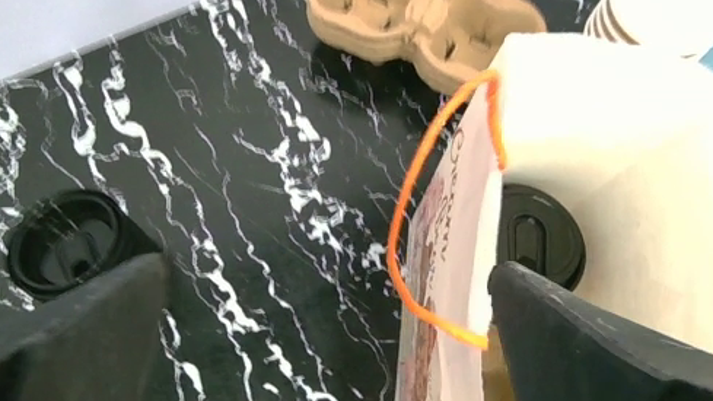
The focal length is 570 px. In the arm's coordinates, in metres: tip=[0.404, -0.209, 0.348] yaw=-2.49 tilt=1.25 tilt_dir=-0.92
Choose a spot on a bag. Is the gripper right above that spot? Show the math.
Bag: at (637, 137)
Spot straight below the gripper: (327, 380)
Gap right in the image ~ 0.167 m
Gap up in the image ~ 0.112 m
Image right, in the arm's axes = (cos(yaw), sin(yaw)) = (cos(-2.49), sin(-2.49)) = (-0.795, -0.606)
Image up, in the arm's axes = (-sin(yaw), cos(yaw)) = (0.606, -0.795)
Move = gap right * image right + gap up * image up = 0.167 * (-0.795, -0.606) + 0.112 * (0.606, -0.795) = (-0.065, -0.190) m
Target = tip + move = (0.404, -0.209) + (-0.065, -0.190) = (0.339, -0.399) m
Length of the move = sqrt((-0.065)**2 + (-0.190)**2) = 0.201 m
Lined up (within 0.02 m)? 0.201 >= 0.02, so no
